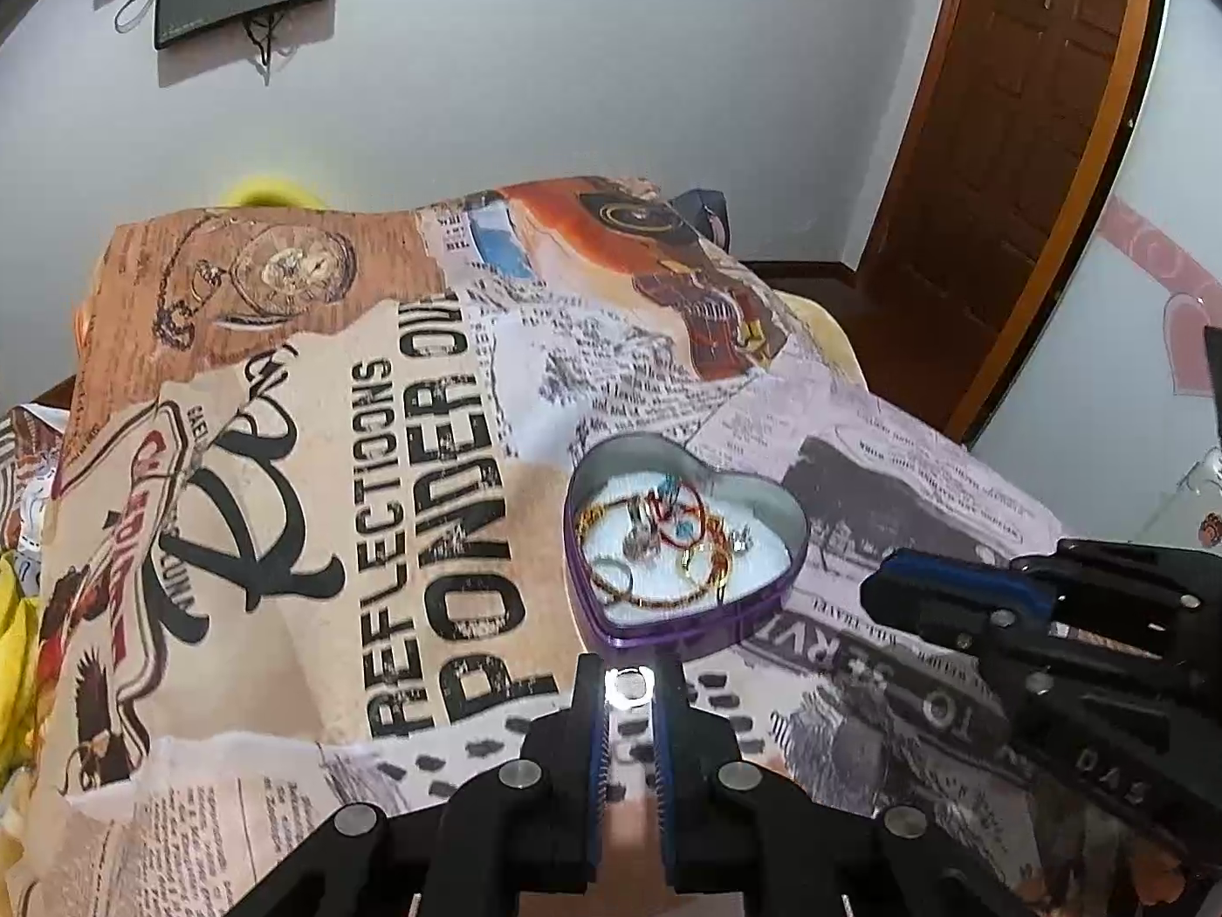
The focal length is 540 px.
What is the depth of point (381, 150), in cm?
90.6
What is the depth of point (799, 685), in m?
0.195
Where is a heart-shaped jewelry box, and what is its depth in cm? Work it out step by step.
Position in the image: (745, 507)
Endpoints: (564, 553), (807, 536)
Size in the image = √((807 − 564)² + (553 − 536)²) = 244 px
Real size ≈ 9.7 cm
Distance = focal length × real size ÷ size in the image = 540 × 9.7 ÷ 244 = 21.5 cm
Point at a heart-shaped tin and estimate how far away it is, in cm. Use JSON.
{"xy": [697, 634], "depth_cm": 19.2}
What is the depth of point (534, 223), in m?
0.564
